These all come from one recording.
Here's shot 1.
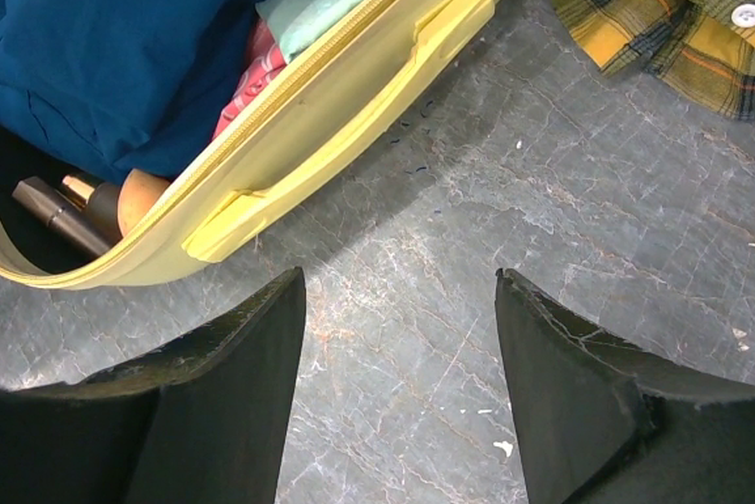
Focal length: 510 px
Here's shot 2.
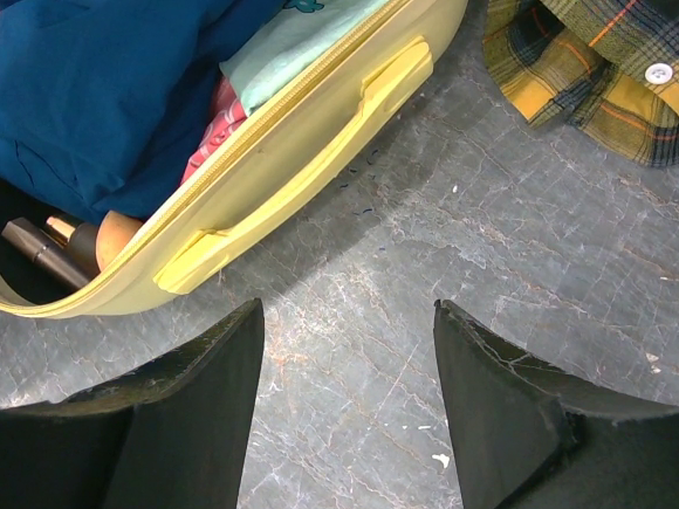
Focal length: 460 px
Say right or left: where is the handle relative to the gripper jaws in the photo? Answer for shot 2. left
